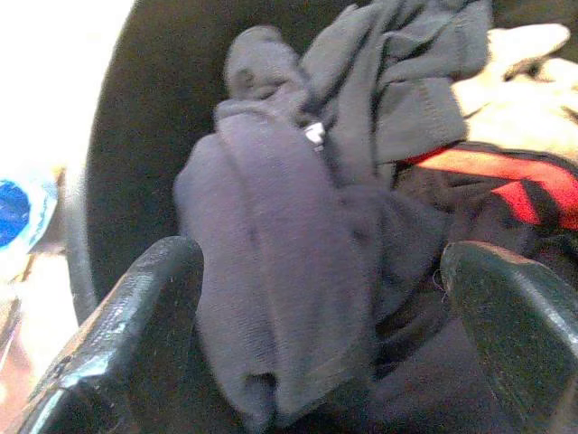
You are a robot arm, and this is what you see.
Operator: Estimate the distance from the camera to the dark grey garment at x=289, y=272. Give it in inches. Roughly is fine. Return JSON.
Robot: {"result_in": 6}
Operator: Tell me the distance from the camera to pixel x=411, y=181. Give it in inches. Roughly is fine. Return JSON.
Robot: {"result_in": 9}
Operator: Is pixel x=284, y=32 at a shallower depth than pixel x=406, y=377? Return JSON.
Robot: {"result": false}
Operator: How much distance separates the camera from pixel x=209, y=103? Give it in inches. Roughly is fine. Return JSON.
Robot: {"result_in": 8}
